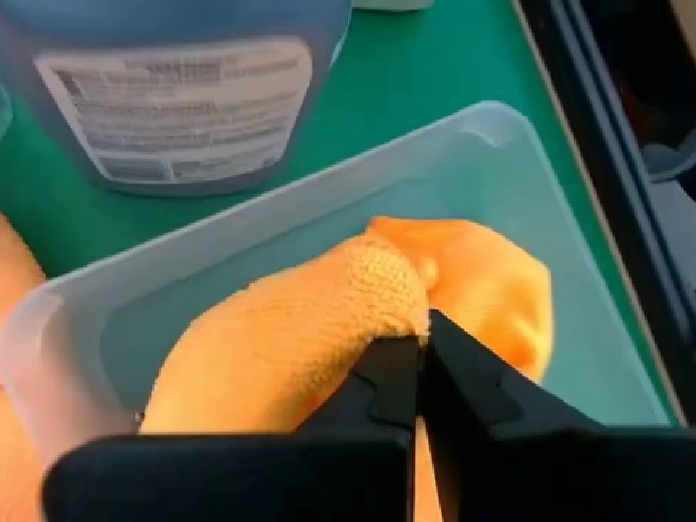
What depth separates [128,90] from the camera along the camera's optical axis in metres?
0.110

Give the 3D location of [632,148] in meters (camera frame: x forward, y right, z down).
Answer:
(0.259, 0.161, -0.063)

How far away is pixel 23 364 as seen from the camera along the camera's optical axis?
0.424 feet

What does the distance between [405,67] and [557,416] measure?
8.78 inches

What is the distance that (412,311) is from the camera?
0.295 ft

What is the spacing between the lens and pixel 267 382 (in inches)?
3.45

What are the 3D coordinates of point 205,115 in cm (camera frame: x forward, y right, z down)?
(12.7, -3.8, -3.9)

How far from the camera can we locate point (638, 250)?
257mm

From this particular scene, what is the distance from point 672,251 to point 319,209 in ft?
0.658

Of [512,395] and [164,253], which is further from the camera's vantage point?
[164,253]

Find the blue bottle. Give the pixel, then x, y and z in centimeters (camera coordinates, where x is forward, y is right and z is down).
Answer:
[177, 80], at (10.8, -3.9, -4.1)

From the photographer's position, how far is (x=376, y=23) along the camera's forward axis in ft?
0.805

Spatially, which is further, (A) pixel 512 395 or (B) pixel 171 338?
(B) pixel 171 338

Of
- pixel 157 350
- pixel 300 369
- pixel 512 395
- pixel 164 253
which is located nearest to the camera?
pixel 512 395

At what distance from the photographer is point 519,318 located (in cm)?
12.0

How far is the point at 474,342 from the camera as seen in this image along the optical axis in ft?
0.279

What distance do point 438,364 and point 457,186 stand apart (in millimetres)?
169

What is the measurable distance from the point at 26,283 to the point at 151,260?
36 millimetres
